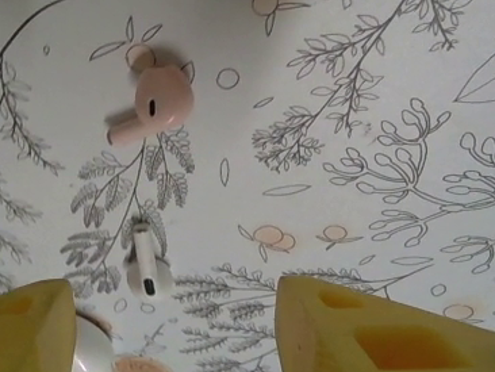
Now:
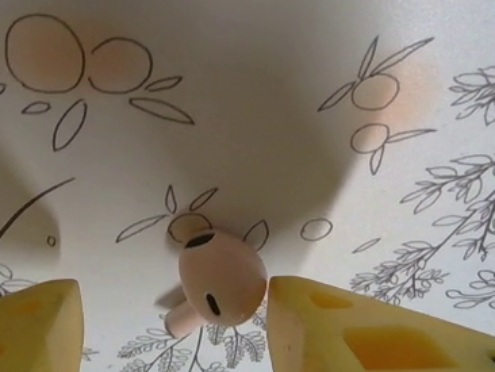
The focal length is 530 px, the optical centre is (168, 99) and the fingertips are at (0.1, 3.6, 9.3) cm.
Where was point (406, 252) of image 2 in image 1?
[292, 115]
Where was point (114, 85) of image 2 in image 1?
out of view
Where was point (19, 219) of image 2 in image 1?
[28, 26]
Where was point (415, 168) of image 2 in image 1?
[297, 37]
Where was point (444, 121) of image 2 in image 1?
out of view
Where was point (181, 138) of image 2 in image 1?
out of view
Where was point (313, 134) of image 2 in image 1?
out of view
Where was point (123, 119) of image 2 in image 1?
out of view
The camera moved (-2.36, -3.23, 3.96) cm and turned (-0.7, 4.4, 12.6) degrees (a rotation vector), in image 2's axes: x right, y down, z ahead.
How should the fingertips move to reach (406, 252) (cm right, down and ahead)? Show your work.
Match in image 1: (292, 115)
Lens distortion: small
Corrected for the turn = (292, 115) rotated by (0.7, -4.4, -12.6) degrees = (250, 86)
Shift in y = 86 − 252 = -166 px
Pixels from centre = 86 − 99 = -13 px
Depth = (focal length × move down − pixels from centre × move ahead) / shift = (530 × (-3.23) − (-13) × 3.96) / (-166) = (-1711.9 − (-51.48)) / (-166) = -1660.42 / (-166) = 10.0 cm
Right of the camera = (x − centre x) × depth / focal length = (406 − 168) × 10.0 / 530 = 4.5 cm
Down from the camera = (y − centre y) × depth / focal length = (252 − 99) × 10.0 / 530 = 2.9 cm
From the fingertips = (right, down, depth) − fingertips = (4.5, 2.9, 10.0) − (0.1, 3.6, 9.3) = (4.4, -0.7, 0.7) cm
Between the fingers? maybe
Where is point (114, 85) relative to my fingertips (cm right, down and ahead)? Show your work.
Match in image 1: out of view, so can't triangulate
Estimated depth ≈ 7.4 cm
Right of the camera = (x − centre x) × depth / focal length = (114 − 168) × 7.4 / 530 = -0.8 cm
Down from the camera = (y − centre y) × depth / focal length = (85 − 99) × 7.4 / 530 = -0.2 cm
From the fingertips = (right, down, depth) − fingertips = (-0.8, -0.2, 7.4) − (0.1, 3.6, 9.3) = (-0.9, -3.8, -1.9) cm
Between the fingers? no
